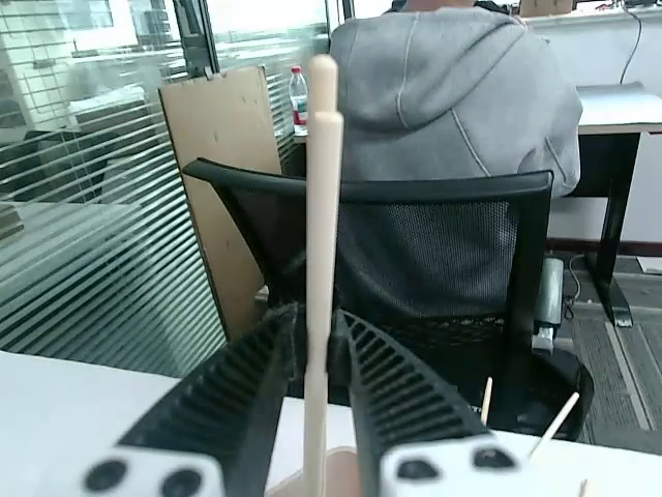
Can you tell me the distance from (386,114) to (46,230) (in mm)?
602

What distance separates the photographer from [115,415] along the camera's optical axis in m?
0.52

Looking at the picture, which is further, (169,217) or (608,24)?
(608,24)

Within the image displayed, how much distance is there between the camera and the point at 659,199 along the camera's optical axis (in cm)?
167.4

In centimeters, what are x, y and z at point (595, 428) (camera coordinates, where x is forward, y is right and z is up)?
(118.1, 67.9, -46.9)

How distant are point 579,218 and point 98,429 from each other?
171.4 centimetres

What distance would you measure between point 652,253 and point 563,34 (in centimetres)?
87.2

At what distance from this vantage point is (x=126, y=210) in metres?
0.95

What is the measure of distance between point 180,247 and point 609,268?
4.656 feet

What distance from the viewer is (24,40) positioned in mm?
760

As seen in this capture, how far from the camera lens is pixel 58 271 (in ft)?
2.71

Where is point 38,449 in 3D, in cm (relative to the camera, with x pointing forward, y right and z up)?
(49.2, -30.0, -21.8)

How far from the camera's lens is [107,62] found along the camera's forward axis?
90.3 cm

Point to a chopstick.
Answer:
(322, 185)

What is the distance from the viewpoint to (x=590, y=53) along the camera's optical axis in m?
1.63

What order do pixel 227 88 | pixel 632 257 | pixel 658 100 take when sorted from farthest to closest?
pixel 632 257 > pixel 658 100 > pixel 227 88

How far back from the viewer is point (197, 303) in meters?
1.13

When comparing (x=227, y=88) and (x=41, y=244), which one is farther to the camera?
(x=227, y=88)
